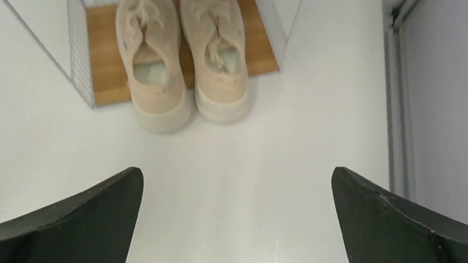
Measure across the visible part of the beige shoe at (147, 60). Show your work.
True span: about 7.3 cm
Edge pixels: (124, 64), (178, 55)
Span in the image = sqrt((178 - 124)^2 + (64 - 55)^2) = 55 px
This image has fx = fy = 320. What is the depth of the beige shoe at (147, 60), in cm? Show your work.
Distance = focal length * true span / span in the image = 320 * 7.3 / 55 = 42.5 cm
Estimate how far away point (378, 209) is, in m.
0.100
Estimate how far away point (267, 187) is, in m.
0.446
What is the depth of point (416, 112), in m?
0.500
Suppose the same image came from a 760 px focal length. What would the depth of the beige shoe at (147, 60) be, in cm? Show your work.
Distance = focal length * true span / span in the image = 760 * 7.3 / 55 = 100.9 cm
